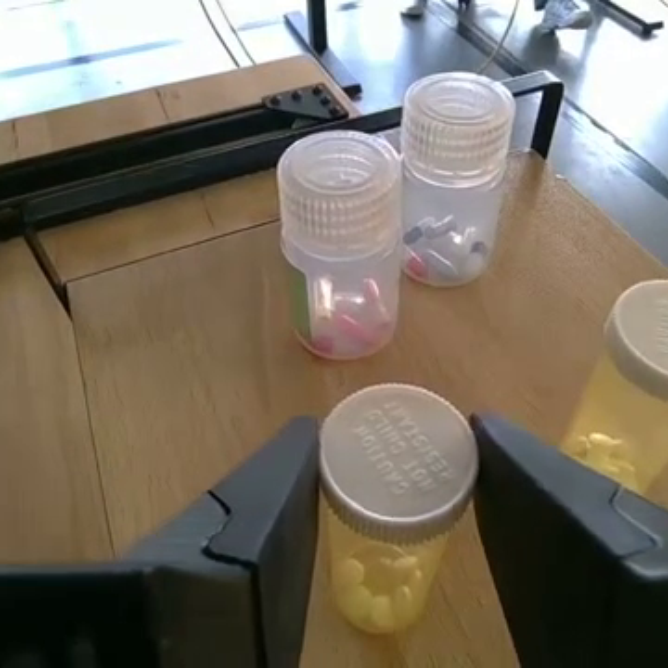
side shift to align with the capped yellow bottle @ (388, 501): left: 0.004 m
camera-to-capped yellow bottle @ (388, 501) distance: 0.091 m
